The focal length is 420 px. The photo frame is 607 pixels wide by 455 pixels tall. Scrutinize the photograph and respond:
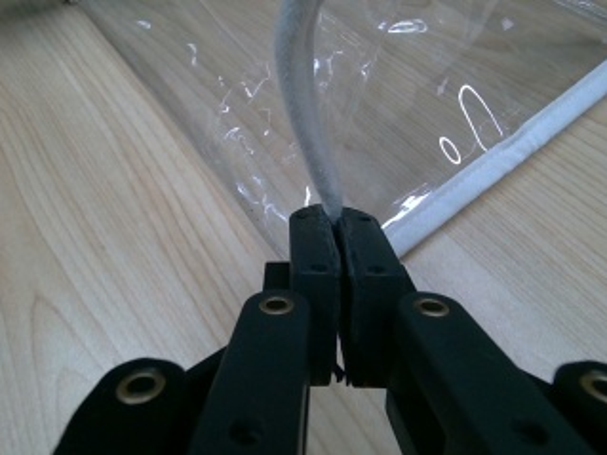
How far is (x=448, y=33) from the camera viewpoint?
20.1cm

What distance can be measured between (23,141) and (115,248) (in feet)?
0.263

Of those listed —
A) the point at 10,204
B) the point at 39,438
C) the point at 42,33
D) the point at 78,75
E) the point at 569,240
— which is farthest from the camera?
the point at 42,33

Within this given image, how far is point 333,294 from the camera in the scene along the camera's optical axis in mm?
80

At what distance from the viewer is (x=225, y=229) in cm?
15.4

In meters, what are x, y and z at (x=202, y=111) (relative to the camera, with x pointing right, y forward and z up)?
(-0.046, 0.187, 0.053)

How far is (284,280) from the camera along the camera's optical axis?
8.8 cm

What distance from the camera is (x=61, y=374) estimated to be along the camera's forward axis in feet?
0.431

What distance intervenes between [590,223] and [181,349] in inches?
5.75

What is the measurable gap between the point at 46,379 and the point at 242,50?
0.541ft

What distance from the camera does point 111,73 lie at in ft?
0.673

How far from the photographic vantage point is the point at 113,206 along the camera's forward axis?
0.163 meters

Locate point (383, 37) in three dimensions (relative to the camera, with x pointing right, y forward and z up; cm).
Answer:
(3.9, 20.3, 9.3)

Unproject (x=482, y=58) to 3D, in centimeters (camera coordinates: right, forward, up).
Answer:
(8.2, 19.1, 7.8)

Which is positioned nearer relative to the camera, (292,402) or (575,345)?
(292,402)

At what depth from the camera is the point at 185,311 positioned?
0.457 ft

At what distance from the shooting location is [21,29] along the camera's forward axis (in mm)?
230

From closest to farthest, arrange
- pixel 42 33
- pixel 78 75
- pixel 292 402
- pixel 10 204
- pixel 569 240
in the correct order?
pixel 292 402 → pixel 569 240 → pixel 10 204 → pixel 78 75 → pixel 42 33

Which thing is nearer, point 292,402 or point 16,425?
point 292,402

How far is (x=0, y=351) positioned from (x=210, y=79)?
141mm

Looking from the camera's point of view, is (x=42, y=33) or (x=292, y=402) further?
(x=42, y=33)

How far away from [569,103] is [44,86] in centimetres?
24.3

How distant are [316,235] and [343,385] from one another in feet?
0.178
